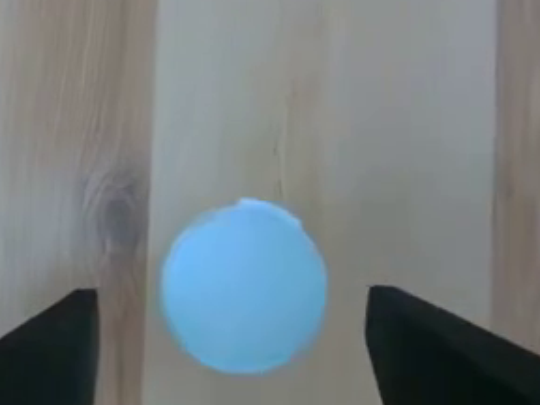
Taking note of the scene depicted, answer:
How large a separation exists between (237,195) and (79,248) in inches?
1.70

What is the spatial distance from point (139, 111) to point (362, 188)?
6.1 centimetres

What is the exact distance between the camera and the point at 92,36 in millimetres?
157

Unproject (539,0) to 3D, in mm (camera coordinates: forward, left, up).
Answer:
(170, -69, 53)

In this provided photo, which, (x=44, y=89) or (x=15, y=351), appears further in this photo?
(x=44, y=89)

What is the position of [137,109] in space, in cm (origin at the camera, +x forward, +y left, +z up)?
(15.7, 3.5, 2.5)

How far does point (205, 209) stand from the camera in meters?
0.157

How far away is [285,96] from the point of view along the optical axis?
162mm

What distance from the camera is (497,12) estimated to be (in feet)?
0.555

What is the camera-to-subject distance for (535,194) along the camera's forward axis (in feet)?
0.546

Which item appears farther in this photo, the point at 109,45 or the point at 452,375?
the point at 109,45

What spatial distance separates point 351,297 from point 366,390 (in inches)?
0.94

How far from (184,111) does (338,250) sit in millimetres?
54

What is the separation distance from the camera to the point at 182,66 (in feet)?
0.523

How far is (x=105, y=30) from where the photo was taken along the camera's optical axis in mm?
158

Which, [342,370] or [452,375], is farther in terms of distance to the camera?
[342,370]

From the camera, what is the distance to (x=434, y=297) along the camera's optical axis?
0.531ft

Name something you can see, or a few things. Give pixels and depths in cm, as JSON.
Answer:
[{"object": "upright pale green bottle", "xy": [244, 287], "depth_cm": 9.5}]
